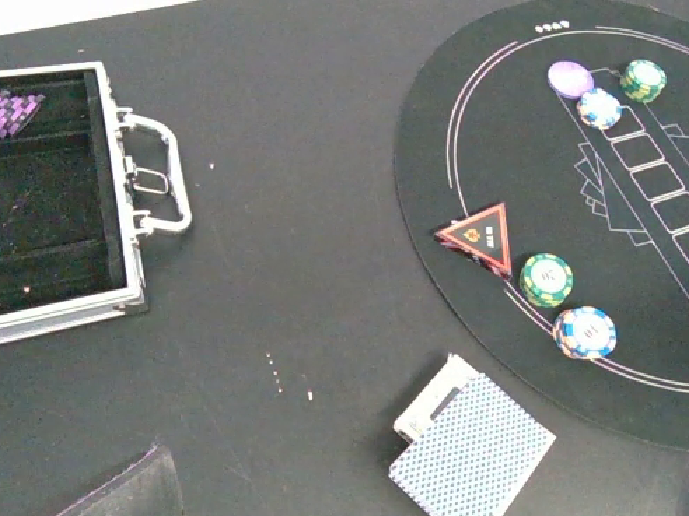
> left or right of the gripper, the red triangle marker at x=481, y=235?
right
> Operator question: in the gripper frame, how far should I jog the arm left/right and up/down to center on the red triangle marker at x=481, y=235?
right 1.5 in, down 3.0 in
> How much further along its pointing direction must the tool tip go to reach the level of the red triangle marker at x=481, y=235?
around 13.5 in
